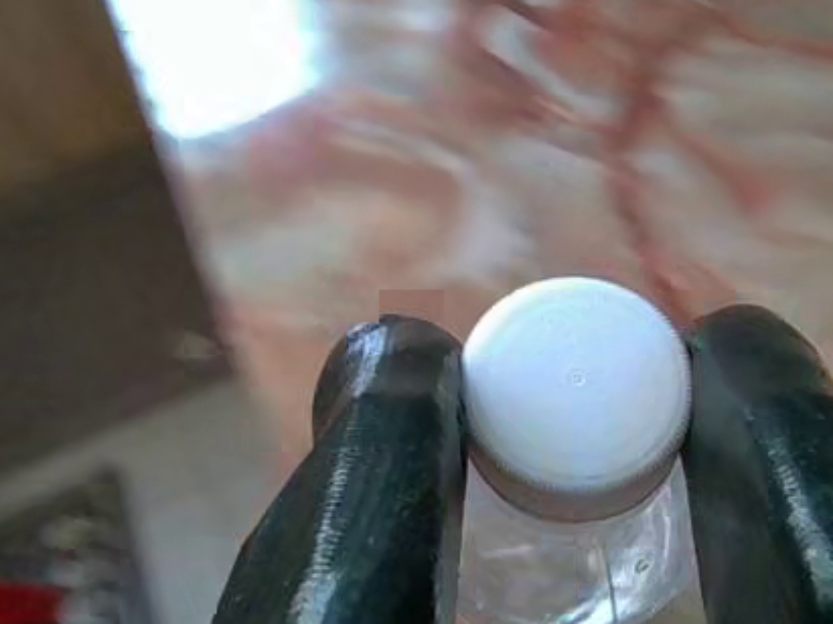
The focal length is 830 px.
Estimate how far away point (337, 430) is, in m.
0.07
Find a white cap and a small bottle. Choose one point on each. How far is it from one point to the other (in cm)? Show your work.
White cap: pixel (574, 363), depth ≈ 9.5 cm
Small bottle: pixel (615, 402), depth ≈ 9.2 cm
Difference across the image ≈ 0.6 cm
Depth difference = 9.5 - 9.2 = 0.3 cm
Distance = √(difference across the image² + depth difference²) = √(0.6² + 0.3²) = 0.7 cm
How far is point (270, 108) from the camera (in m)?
0.32
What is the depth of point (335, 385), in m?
0.09
